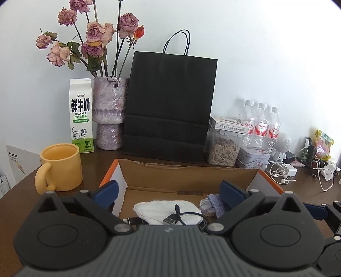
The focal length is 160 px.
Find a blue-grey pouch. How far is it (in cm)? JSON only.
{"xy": [215, 202], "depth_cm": 27.2}
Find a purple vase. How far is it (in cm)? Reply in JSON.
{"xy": [109, 112], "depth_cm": 45.9}
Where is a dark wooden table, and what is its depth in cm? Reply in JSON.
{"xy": [89, 170], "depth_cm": 37.6}
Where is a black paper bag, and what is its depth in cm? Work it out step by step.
Position in the image: (170, 104)
Edges: (128, 88), (212, 100)
Span in pixels = √((212 − 128)² + (100 − 88)²) = 85 px
Actual span ≈ 24.7 cm
Depth = focal length × actual span / span in pixels = 160 × 24.7 / 85 = 46.5 cm
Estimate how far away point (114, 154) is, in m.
0.495
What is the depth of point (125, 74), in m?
0.504
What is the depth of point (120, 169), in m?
0.309
